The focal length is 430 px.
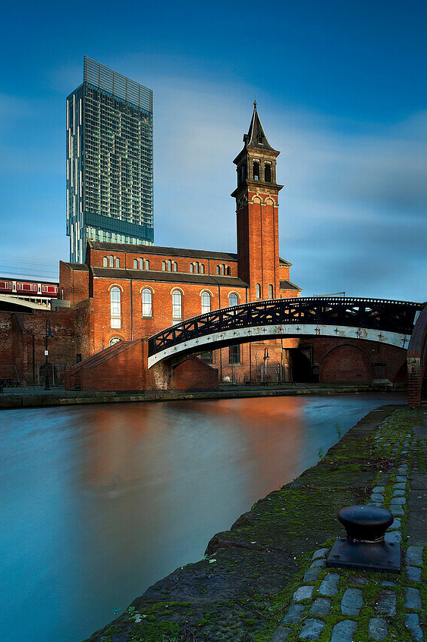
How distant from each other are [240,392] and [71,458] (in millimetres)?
17340

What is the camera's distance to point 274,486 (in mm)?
6276

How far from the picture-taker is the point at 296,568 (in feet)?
7.41

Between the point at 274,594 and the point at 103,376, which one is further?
the point at 103,376

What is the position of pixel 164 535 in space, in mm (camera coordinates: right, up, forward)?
(-526, -2287, 4546)

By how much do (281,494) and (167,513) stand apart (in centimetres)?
209

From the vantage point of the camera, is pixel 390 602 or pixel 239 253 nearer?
pixel 390 602

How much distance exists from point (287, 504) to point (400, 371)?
98.4 feet

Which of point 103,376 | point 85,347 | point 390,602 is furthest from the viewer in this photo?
point 85,347

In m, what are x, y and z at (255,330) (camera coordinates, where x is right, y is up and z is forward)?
(2.24, -0.50, 23.27)

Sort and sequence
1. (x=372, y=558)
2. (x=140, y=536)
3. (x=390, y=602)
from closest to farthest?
(x=390, y=602), (x=372, y=558), (x=140, y=536)

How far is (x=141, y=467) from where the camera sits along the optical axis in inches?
314

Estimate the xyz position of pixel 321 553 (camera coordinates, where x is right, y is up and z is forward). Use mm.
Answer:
(590, -1277, 2323)

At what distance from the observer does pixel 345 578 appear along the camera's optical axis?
6.50 ft

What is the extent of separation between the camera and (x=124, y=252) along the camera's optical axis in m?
40.2

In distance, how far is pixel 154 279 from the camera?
120ft

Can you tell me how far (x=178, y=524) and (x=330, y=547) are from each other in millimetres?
2902

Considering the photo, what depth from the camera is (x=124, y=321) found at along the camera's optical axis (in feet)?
115

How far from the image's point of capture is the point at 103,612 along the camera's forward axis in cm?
312

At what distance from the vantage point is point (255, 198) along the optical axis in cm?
4007

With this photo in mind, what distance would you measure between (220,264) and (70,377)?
22366 millimetres

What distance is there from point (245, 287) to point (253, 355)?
642 cm

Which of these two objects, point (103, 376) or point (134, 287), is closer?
point (103, 376)
